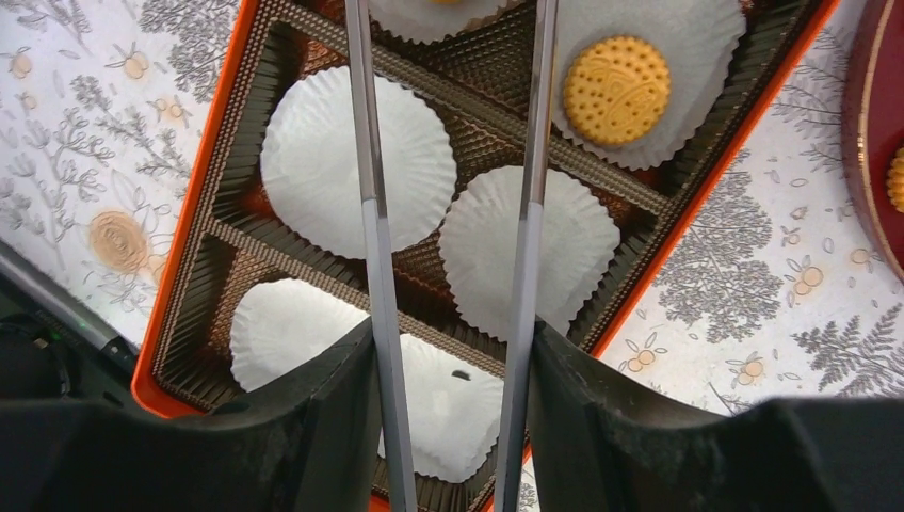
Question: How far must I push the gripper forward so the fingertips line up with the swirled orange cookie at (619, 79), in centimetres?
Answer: 11.7 centimetres

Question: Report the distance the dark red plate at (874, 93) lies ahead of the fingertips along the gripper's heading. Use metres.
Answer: 0.110 metres

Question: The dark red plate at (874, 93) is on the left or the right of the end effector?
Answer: right

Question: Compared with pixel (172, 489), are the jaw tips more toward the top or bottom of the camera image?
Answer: top

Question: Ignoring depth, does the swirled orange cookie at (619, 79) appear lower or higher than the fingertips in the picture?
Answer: higher

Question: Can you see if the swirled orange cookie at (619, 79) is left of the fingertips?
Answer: nope

